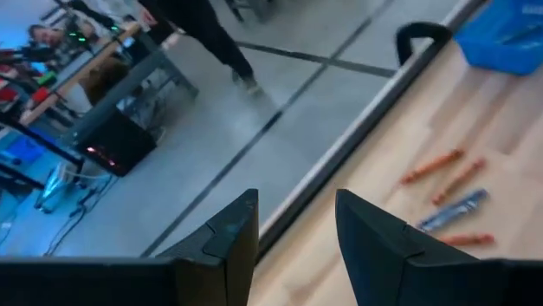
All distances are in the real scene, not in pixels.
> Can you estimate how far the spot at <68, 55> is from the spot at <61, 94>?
51 centimeters.
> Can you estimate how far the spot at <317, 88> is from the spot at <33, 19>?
350 centimeters.
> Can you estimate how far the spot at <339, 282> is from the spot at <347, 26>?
241 centimeters.
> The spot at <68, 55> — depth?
270 centimeters.
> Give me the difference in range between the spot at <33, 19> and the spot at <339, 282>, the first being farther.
291 centimeters.
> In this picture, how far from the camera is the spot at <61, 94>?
244 centimeters.
